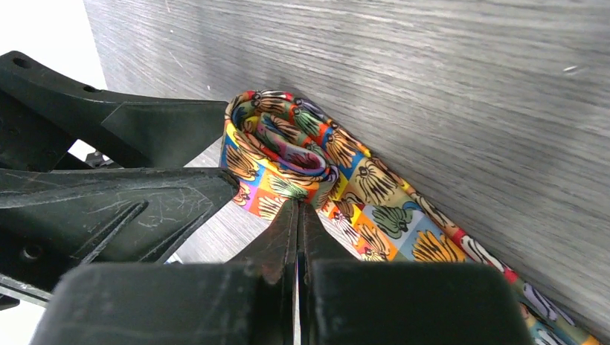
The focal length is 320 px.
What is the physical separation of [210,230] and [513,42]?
0.972ft

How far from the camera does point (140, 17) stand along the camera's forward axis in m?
0.265

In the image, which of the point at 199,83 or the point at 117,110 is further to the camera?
the point at 199,83

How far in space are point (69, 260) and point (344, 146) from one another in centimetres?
12.4

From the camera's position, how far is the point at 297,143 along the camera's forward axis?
0.477 feet

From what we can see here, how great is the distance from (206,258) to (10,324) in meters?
0.449

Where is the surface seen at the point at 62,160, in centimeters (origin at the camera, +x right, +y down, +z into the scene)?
(-12.8, -0.6, 16.8)

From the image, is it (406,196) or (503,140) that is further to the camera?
(406,196)

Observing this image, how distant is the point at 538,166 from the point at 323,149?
0.080 metres

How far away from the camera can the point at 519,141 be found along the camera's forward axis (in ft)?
0.305

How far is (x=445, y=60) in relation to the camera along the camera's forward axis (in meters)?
0.100

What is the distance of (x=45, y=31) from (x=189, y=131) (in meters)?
0.399

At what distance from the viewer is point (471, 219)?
113 mm

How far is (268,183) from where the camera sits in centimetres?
13.3

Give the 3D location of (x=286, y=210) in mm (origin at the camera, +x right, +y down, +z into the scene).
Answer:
(-8, 15, 128)

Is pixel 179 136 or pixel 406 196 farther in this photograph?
pixel 179 136

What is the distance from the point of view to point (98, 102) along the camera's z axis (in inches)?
6.52

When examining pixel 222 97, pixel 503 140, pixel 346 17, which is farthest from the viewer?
pixel 222 97

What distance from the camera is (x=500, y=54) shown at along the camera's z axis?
0.089 metres

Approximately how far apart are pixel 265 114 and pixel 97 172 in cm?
7.1

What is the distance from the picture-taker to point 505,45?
0.286 feet

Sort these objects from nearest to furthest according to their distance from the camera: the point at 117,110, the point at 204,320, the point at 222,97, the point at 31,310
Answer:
the point at 204,320 < the point at 117,110 < the point at 222,97 < the point at 31,310

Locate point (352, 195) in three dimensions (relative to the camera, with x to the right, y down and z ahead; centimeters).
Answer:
(2.0, 1.0, 13.8)
